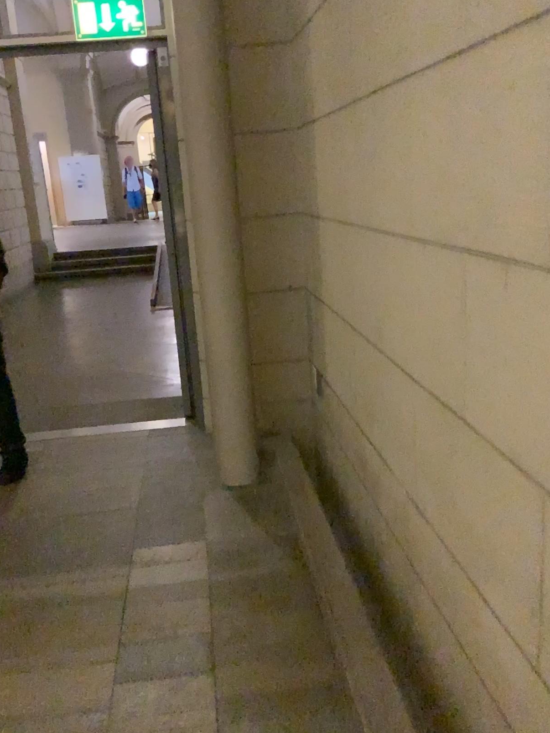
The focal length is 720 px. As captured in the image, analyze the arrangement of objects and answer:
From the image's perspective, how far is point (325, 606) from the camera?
95.8 inches

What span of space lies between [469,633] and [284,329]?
2.29m

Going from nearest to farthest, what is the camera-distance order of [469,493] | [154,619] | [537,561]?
[537,561], [469,493], [154,619]

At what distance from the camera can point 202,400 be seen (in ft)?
11.5

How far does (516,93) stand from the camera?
1.26m

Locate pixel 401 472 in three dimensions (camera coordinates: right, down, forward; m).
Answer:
(0.40, 0.34, 2.31)

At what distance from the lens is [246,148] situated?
373 centimetres

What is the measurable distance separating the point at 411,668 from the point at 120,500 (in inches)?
63.4

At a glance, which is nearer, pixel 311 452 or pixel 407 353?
pixel 407 353

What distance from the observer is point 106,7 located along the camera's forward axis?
373 centimetres

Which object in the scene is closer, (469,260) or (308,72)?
(469,260)

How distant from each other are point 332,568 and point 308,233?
164cm

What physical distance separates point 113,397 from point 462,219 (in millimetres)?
3575

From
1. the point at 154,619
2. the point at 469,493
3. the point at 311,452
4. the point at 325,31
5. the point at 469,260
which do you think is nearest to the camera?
the point at 469,260

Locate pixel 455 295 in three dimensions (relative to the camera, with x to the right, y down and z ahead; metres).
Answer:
(0.42, -0.16, 1.68)

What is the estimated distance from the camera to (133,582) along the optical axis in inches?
106

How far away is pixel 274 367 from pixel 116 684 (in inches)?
83.3

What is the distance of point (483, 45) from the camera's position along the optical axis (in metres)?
1.39

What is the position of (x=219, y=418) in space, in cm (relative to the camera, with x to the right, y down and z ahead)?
(-26, 24, 337)

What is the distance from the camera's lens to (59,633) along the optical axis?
2401 mm

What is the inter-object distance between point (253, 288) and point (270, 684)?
223 centimetres

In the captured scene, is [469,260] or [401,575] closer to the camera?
[469,260]

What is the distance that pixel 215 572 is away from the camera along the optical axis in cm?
274
